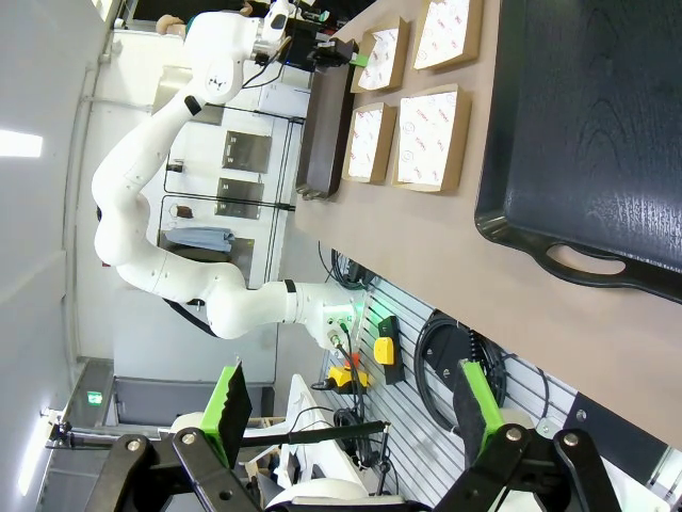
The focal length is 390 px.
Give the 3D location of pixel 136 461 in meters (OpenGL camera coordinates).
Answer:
(-0.053, -0.050, -0.080)

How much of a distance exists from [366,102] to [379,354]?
1.769 feet

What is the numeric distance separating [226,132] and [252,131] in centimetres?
27.8

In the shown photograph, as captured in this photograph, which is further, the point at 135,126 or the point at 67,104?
the point at 135,126

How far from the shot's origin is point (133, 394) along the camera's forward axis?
13.350 feet

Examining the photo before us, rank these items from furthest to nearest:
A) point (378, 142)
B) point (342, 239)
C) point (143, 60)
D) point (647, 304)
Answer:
1. point (143, 60)
2. point (342, 239)
3. point (378, 142)
4. point (647, 304)

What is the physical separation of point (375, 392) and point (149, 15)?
4583 millimetres

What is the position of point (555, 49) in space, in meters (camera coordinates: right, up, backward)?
(0.219, 0.224, -0.319)

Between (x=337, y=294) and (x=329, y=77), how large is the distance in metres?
0.58

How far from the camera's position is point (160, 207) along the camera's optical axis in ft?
12.33

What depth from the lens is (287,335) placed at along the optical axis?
4.09m

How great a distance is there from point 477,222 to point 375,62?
464 millimetres

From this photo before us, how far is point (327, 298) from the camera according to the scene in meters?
1.01

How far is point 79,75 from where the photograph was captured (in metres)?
2.80

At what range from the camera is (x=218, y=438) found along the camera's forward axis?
97 millimetres

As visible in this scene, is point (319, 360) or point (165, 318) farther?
point (165, 318)

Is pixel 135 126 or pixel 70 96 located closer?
pixel 70 96

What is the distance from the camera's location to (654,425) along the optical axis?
0.21 m

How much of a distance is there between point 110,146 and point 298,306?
3660mm

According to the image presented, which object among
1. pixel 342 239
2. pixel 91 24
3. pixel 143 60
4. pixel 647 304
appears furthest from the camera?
pixel 143 60

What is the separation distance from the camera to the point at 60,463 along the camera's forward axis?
2239mm

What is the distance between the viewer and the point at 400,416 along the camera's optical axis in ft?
2.62

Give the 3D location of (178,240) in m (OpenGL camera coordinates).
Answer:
(-1.751, 0.253, -3.785)
